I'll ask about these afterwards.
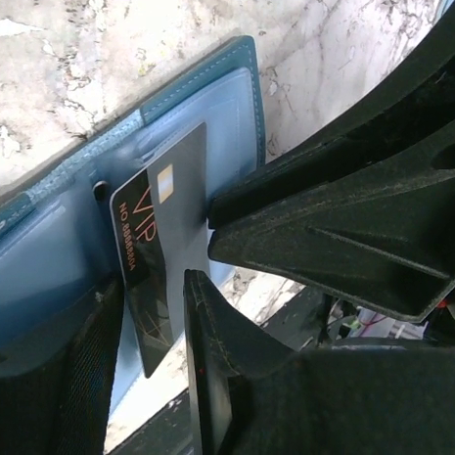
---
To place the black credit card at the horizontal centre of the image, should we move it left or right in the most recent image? Right
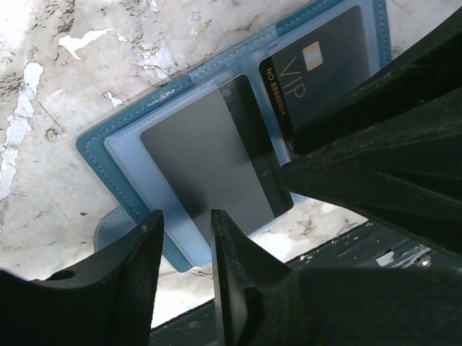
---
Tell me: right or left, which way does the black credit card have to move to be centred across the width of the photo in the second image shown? Left
